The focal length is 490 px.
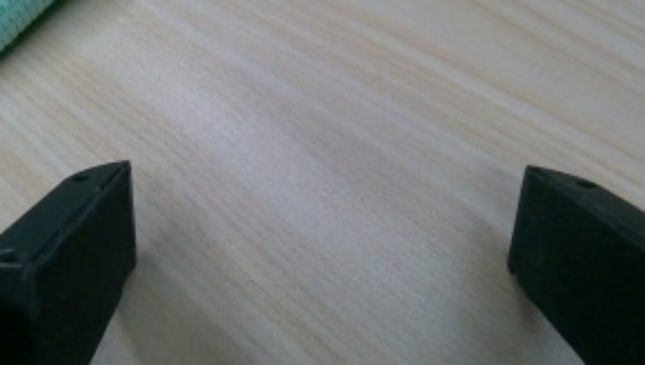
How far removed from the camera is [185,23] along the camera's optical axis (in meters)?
0.130

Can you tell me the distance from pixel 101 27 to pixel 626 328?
133 mm

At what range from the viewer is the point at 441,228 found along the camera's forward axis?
11.0 centimetres

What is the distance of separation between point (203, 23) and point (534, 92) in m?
0.090

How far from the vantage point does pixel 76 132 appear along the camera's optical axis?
11.3 centimetres

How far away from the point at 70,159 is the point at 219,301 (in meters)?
0.050

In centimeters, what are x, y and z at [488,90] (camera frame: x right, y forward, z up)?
(4.2, 12.8, 2.4)

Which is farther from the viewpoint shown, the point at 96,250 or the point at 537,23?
the point at 537,23

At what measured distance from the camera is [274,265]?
0.104 metres

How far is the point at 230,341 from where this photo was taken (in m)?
0.096

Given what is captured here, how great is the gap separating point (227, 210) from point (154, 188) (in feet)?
0.059

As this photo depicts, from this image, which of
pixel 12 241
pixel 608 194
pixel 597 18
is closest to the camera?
pixel 12 241

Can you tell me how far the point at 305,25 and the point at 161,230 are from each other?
0.069 meters

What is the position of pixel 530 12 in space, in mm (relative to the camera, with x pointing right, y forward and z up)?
(59, 141, 49)

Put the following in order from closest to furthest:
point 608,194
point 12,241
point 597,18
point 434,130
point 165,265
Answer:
point 12,241 < point 608,194 < point 165,265 < point 434,130 < point 597,18

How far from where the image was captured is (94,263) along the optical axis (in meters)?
0.070

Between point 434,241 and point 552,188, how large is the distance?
3.2 cm

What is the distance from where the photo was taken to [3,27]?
0.117 metres

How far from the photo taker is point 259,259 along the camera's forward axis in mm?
104

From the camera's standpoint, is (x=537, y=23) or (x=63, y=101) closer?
(x=63, y=101)

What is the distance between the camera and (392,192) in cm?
11.3

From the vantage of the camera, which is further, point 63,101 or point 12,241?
point 63,101

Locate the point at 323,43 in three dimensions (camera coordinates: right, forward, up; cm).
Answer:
(0.0, 13.1, 3.8)
